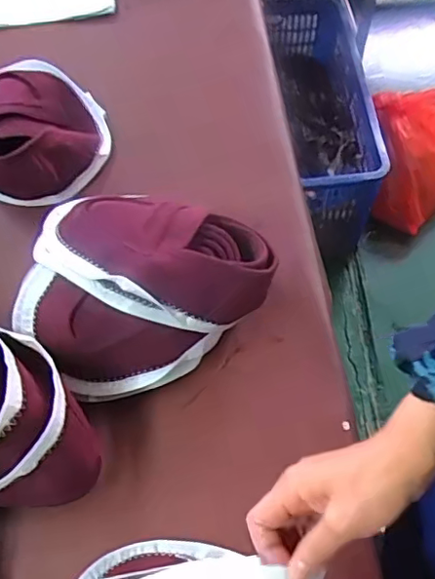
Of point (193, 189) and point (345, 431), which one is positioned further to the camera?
point (193, 189)

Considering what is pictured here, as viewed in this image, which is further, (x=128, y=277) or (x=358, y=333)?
(x=358, y=333)

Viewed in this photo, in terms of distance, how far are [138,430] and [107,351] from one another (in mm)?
83

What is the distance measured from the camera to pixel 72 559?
1.707 ft

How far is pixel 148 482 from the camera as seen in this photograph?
21.55 inches

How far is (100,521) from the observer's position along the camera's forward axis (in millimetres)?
533

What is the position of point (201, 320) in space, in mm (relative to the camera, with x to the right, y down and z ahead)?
(-15, 31, 558)

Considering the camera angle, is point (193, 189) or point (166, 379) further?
point (193, 189)

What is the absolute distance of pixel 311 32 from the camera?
1867mm

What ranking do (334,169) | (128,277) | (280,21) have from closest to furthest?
(128,277)
(334,169)
(280,21)

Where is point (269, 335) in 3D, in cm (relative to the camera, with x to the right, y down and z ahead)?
(5.7, 5.1, 62.1)

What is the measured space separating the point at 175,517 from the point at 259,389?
0.495ft

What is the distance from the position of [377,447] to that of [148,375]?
267 mm

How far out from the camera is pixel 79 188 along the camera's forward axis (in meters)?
0.746

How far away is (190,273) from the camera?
542 mm

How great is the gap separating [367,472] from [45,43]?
79.9cm

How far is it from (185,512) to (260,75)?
630 mm

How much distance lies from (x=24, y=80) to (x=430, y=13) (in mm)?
2114

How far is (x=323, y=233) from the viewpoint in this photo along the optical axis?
1.538 metres

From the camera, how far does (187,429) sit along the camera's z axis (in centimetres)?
57.0

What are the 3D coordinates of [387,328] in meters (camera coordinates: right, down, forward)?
(0.446, 0.102, 1.467)

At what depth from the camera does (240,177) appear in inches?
35.18

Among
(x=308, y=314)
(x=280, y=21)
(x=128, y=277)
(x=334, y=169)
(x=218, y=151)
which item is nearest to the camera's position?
(x=128, y=277)
